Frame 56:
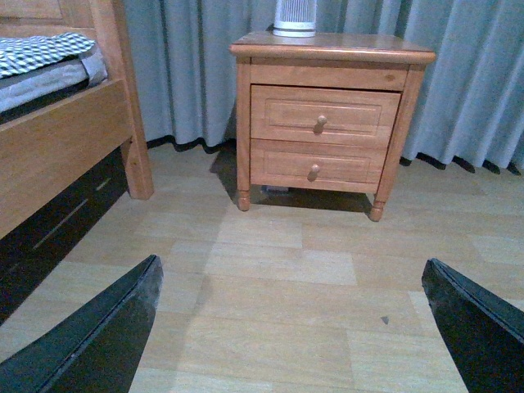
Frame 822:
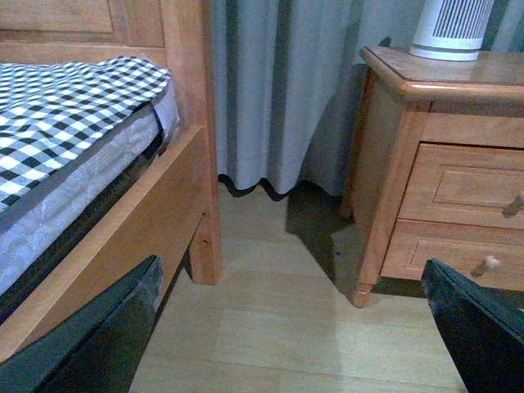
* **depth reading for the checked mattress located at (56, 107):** 31.5 centimetres
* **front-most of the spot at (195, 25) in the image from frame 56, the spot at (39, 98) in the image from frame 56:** The spot at (39, 98) in the image from frame 56
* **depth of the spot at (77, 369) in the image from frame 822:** 6.4 centimetres
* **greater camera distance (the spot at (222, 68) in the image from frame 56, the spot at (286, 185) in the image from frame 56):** The spot at (222, 68) in the image from frame 56
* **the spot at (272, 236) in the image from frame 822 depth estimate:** 92.5 centimetres
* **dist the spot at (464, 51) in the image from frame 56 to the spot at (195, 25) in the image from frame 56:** 89.4 centimetres
